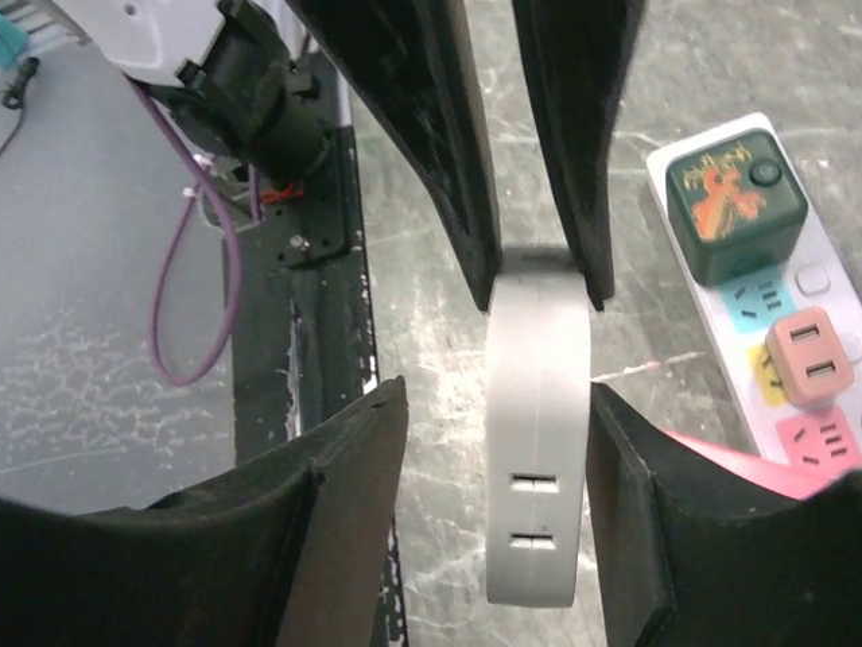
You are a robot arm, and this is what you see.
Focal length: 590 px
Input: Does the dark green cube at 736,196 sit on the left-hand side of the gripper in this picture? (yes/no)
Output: No
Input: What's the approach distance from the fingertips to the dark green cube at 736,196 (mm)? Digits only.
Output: 151
